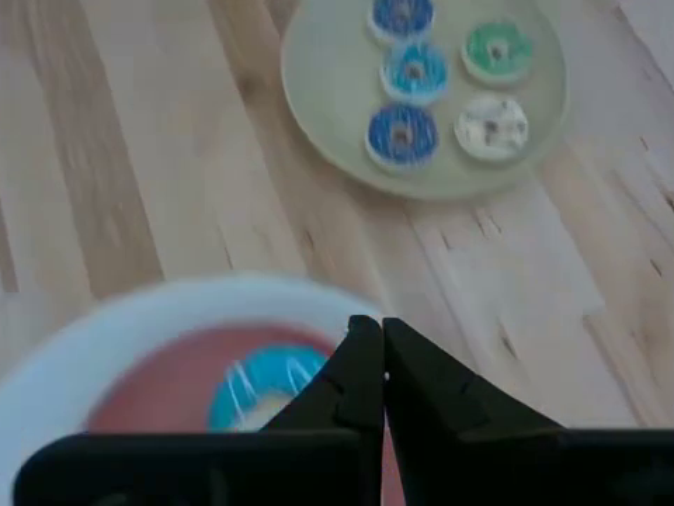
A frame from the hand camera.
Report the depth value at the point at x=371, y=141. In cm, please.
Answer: around 30.5 cm
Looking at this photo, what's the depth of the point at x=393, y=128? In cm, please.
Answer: around 30.7 cm
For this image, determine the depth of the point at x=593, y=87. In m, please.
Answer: around 0.341 m
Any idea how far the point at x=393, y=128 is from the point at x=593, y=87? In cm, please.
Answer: around 16.3 cm
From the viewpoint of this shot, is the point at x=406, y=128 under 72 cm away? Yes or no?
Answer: yes
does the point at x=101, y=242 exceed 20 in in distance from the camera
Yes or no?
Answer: no
